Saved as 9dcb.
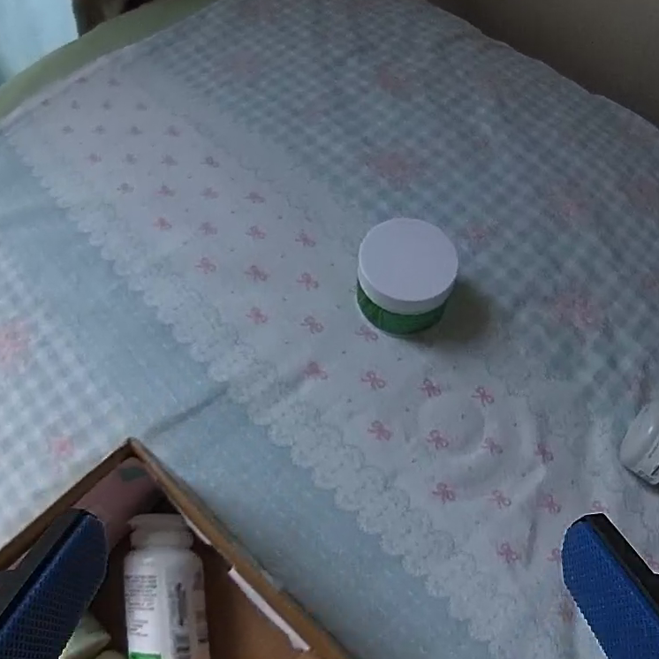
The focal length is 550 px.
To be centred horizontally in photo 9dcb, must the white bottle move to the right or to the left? Right
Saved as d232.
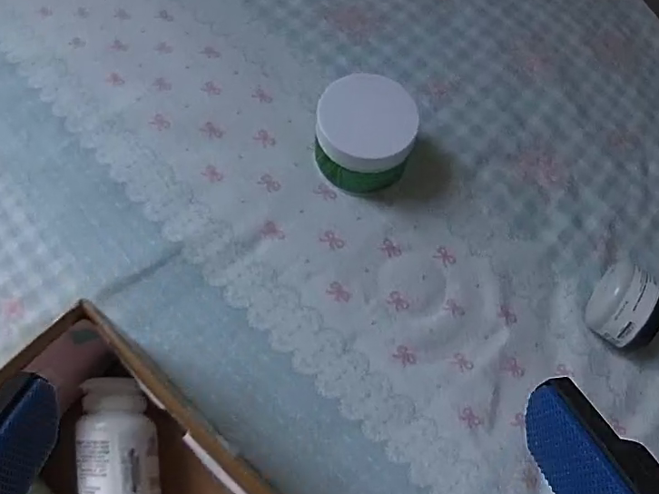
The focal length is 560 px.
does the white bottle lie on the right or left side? Left
